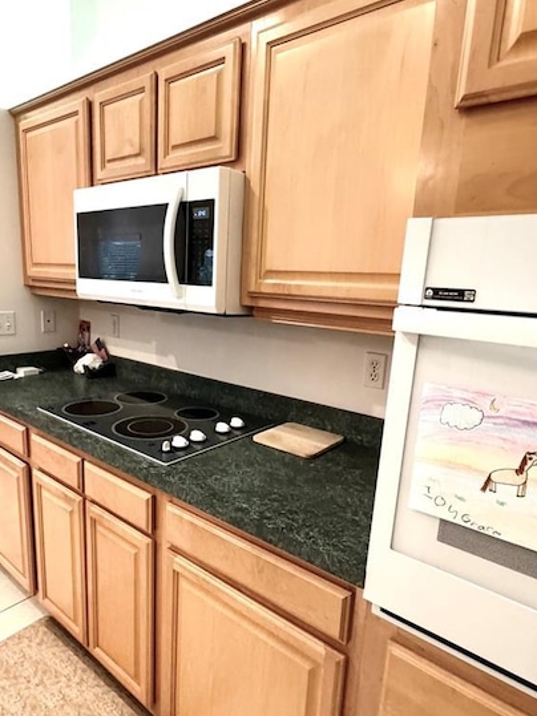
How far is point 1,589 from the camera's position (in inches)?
79.8

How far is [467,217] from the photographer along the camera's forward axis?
2.26ft

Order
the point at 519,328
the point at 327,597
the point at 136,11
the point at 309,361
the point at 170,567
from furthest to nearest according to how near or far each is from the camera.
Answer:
the point at 136,11, the point at 309,361, the point at 170,567, the point at 327,597, the point at 519,328

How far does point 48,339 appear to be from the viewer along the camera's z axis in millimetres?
2401

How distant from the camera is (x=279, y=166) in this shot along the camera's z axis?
4.27 ft

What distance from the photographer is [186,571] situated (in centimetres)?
119

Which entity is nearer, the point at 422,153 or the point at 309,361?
the point at 422,153

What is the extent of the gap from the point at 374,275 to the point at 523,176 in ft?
1.70

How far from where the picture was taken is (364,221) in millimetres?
1177

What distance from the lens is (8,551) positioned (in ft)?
6.45

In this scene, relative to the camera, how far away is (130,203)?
1568 mm

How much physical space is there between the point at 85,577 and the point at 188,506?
695 mm

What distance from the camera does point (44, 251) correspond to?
83.1 inches

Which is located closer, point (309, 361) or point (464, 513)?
point (464, 513)

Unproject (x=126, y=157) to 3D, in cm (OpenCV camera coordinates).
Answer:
(-53, -74, 168)

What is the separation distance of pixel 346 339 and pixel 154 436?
72 cm

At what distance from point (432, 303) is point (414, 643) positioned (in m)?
0.60

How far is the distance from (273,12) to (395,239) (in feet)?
2.35

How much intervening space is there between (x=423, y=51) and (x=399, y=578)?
1.09 meters

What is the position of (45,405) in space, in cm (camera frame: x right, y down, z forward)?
(-88, 19, 174)

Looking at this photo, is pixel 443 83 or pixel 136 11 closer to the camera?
pixel 443 83

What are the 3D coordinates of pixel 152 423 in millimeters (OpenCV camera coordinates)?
(-437, 246, 1660)

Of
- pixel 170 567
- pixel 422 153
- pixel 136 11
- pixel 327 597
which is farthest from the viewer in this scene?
pixel 136 11
